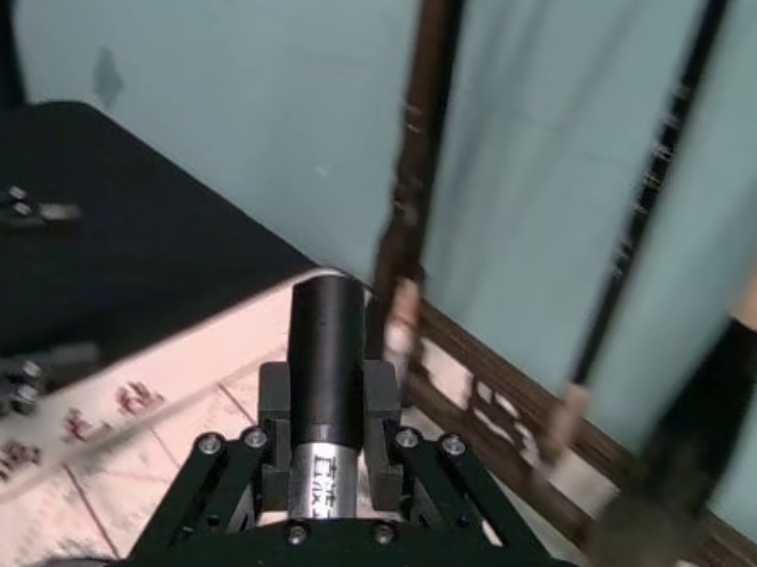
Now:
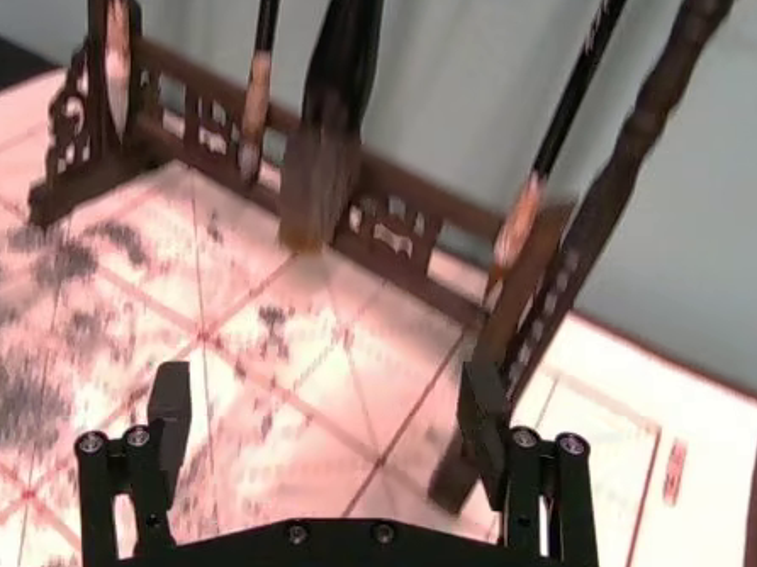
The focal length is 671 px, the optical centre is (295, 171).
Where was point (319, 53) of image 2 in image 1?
[670, 426]
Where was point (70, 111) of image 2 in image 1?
hidden
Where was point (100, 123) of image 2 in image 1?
hidden
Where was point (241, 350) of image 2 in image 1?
out of view
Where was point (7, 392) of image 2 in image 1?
out of view
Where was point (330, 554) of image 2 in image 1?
on the gripper
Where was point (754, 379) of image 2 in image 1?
out of view
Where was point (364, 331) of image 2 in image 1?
out of view
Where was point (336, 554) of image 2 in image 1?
on the gripper
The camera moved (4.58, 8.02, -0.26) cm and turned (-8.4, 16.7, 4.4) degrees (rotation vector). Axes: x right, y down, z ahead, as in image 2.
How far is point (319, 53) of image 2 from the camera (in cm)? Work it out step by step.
In image 1: (670, 426)
Lens distortion: small
With the camera's turn undone = (670, 426) rotated by (8.4, -16.7, -4.4) degrees = (447, 280)
Parallax in y = 280 - 53 = 227 px
Pixels from centre = 280 - 171 = 109 px
Depth = (focal length * move down - pixels from centre * move ahead) / parallax = (671 * 8.02 - 109 * (-0.26)) / 227 = (5381.42 - (-28.34)) / 227 = 5409.76 / 227 = 23.8 cm
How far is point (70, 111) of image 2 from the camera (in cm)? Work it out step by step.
In image 1: hidden, so can't triangulate
Estimated depth ≈ 35.2 cm
